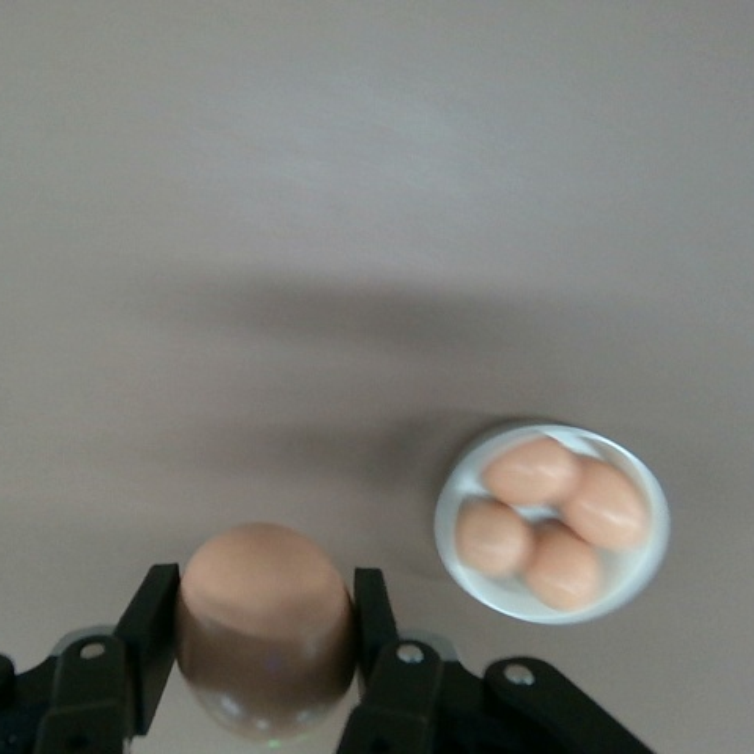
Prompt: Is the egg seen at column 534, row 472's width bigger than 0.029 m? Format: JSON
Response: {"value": true}

